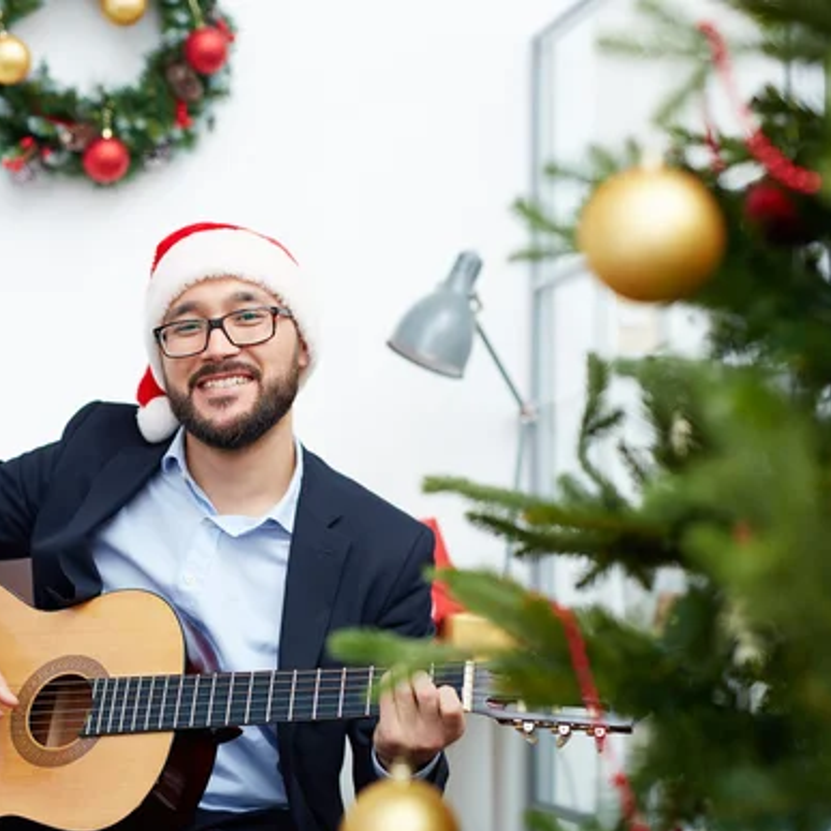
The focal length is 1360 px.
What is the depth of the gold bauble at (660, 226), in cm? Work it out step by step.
Edge pixels: (576, 234), (726, 234)
Actual size ≈ 7.9 cm
Size in the image = 726 - 576 = 150 px
Distance = focal length * actual size / size in the image = 1360 * 7.9 / 150 = 71.6 cm
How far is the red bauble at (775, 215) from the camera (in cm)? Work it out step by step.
Edge pixels: (775, 180), (775, 242)
Actual size ≈ 3.6 cm
Size in the image = 242 - 180 = 62 px
Distance = focal length * actual size / size in the image = 1360 * 3.6 / 62 = 79.0 cm
